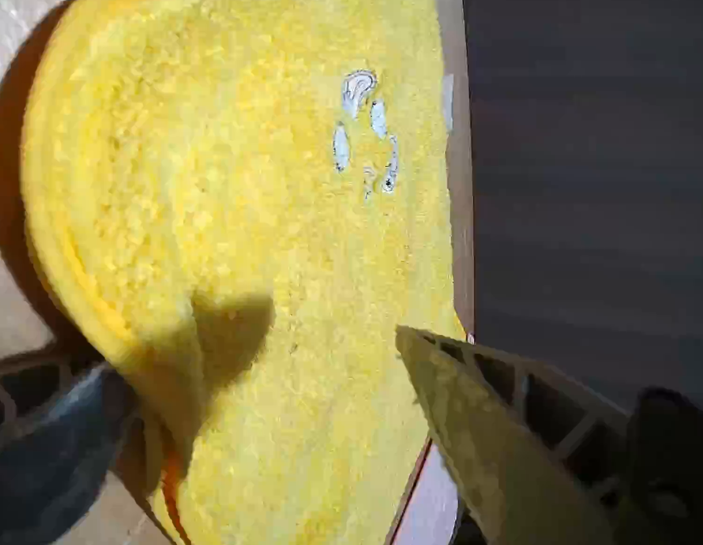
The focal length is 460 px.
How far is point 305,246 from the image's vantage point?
0.530 feet

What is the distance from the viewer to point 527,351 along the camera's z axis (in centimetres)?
132.8

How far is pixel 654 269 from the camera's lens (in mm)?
1050

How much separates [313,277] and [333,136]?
5.3 centimetres

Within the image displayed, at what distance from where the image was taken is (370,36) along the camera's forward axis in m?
0.185

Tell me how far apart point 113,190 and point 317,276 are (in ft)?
0.323

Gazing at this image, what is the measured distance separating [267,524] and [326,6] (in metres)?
0.186

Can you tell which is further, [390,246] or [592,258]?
[592,258]

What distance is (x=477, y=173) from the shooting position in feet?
3.524

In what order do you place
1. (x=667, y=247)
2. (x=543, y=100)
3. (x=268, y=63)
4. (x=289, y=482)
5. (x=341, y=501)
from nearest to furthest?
(x=268, y=63)
(x=289, y=482)
(x=341, y=501)
(x=543, y=100)
(x=667, y=247)

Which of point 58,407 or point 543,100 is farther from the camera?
point 543,100

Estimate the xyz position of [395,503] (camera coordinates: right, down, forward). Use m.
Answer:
(0.034, 0.167, 0.343)

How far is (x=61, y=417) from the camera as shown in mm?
68

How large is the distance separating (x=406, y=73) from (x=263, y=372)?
167 mm

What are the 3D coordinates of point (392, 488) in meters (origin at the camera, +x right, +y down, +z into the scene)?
(0.030, 0.148, 0.327)

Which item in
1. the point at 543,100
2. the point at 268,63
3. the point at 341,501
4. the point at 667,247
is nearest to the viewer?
the point at 268,63

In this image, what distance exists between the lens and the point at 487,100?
3.154 feet

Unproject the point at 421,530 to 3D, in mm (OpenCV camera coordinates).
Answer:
(76, 267, 490)

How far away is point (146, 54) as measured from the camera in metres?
0.085

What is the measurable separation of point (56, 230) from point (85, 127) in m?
0.020

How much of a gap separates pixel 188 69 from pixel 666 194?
1096 mm

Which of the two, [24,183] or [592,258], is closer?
[24,183]

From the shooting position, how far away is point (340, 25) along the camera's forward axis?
0.523 feet
